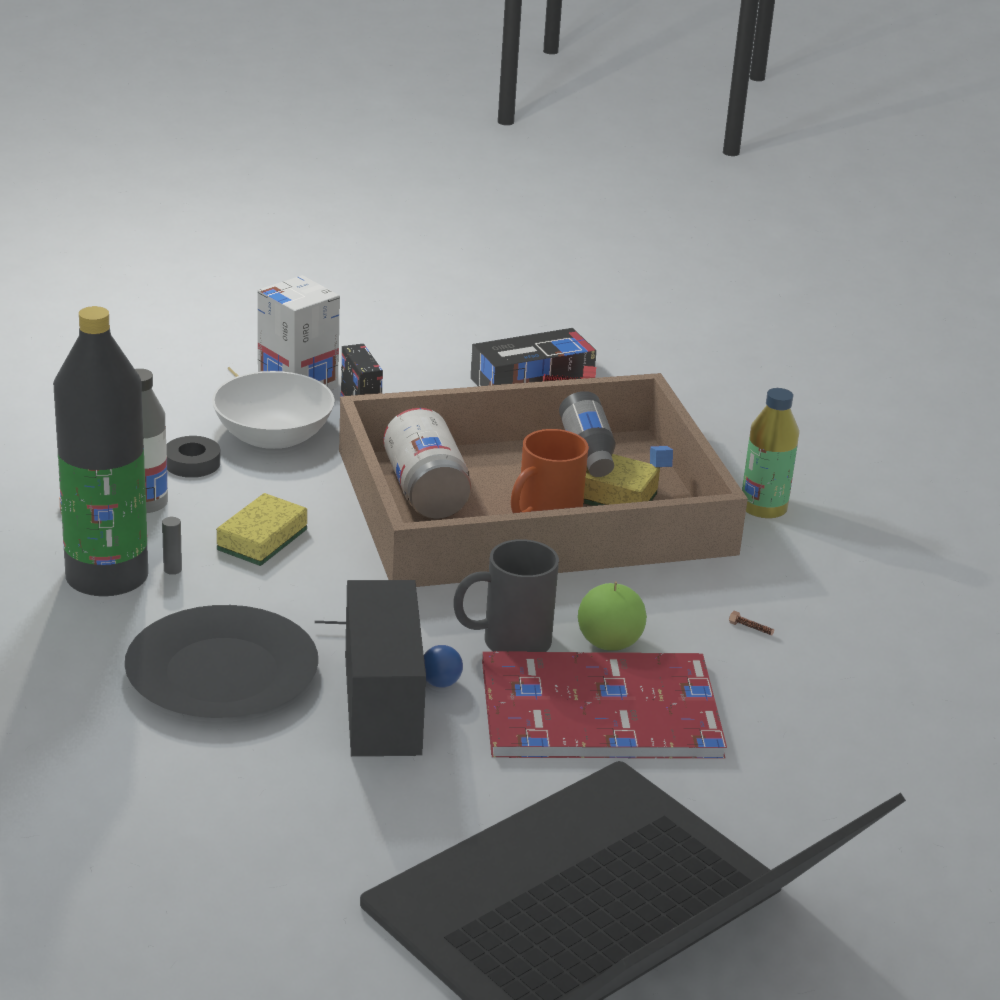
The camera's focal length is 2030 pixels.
The camera sees the spot at pixel 764,451 at a depth of 2.3 m.
Between the spot at pixel 520,165 and the ball at 442,666, the nearer to the camera turns out to be the ball at 442,666.
The box at 384,668 lies at roughly 1.9 m from the camera.
The camera's distance to the spot at pixel 628,866 comes out to 1.8 m.
A straight line from the box at 384,668 to the cylinder at 172,545 would be 0.4 m long.
